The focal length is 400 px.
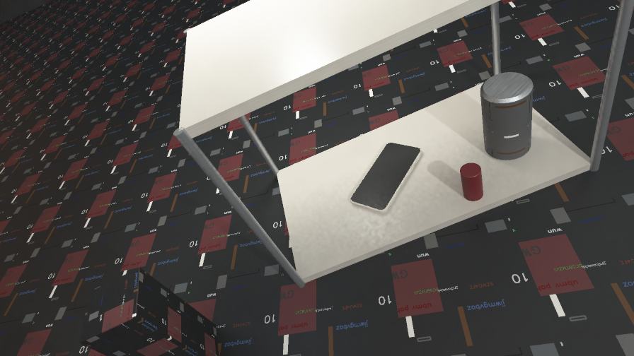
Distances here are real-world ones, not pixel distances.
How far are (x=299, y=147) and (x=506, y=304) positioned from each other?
1.602 ft

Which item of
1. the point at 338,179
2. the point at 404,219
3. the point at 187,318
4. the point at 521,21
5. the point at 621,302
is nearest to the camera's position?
the point at 621,302

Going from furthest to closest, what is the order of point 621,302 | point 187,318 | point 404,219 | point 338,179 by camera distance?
1. point 338,179
2. point 404,219
3. point 187,318
4. point 621,302

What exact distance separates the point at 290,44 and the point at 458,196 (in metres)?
0.34

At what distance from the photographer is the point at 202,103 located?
408 millimetres

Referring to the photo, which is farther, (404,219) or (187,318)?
(404,219)

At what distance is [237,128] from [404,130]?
42.6 centimetres

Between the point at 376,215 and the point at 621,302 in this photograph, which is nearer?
the point at 621,302

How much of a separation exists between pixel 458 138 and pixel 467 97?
0.11 meters

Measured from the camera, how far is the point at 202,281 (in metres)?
0.68

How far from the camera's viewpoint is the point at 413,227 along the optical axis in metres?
0.59

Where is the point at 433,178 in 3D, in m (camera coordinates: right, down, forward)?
(0.188, 0.001, 0.638)

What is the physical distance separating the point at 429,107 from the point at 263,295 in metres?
0.46

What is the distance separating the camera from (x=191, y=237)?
0.77 metres

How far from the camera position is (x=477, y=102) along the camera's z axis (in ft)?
2.35

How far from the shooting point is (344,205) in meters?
0.67

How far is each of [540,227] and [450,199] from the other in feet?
0.41

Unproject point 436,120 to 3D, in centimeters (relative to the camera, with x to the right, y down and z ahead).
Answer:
(21.8, -10.5, 72.4)

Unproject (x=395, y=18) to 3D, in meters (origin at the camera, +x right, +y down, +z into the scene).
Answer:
(0.076, -0.156, 0.385)

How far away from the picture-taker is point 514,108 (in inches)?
20.99

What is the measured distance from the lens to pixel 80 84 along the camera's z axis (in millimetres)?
1584

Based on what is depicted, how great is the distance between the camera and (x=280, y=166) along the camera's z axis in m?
0.81
